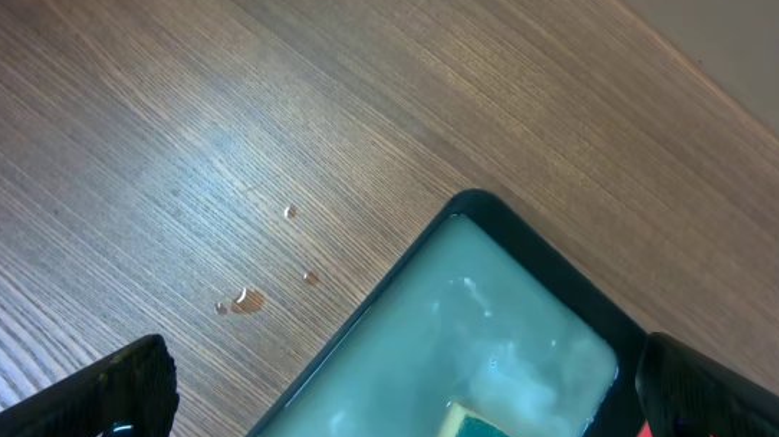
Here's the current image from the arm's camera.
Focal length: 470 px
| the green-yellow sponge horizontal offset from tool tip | 3.6 centimeters right |
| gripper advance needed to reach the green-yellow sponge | 11.9 centimeters |
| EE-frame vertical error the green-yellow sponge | 17.4 centimeters down |
